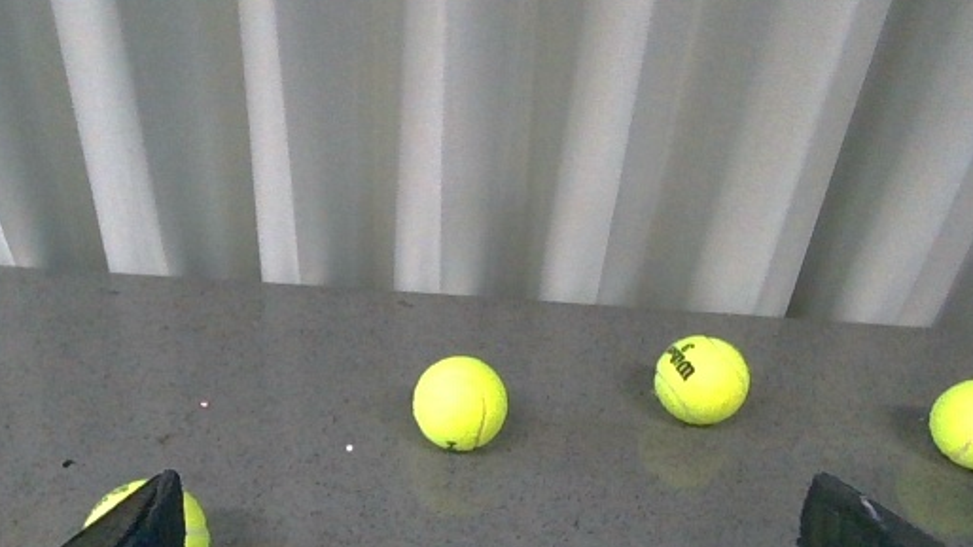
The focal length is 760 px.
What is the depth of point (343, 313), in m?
0.73
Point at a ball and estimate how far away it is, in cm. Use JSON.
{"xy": [459, 392], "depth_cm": 52.3}
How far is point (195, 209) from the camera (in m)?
0.76
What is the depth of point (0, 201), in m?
0.74
